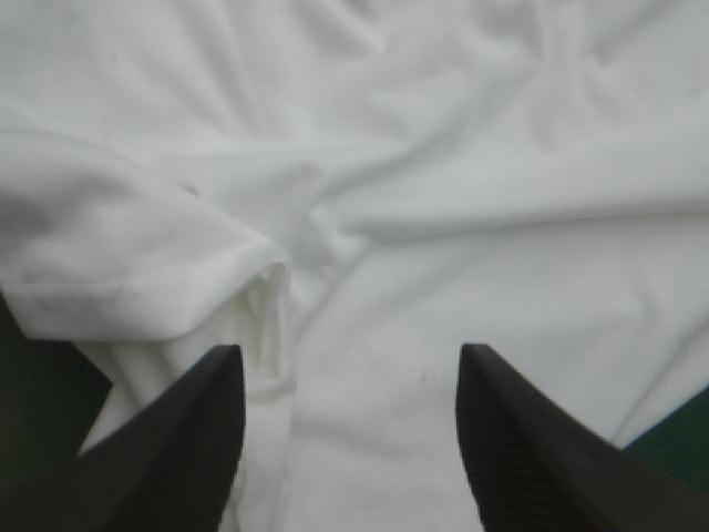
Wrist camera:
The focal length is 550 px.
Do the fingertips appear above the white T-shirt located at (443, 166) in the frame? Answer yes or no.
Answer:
No.
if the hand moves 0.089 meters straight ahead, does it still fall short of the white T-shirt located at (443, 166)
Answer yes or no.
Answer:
yes
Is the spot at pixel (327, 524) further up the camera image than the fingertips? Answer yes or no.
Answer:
No.
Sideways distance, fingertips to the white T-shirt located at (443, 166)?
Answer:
Estimate: 40 millimeters right.
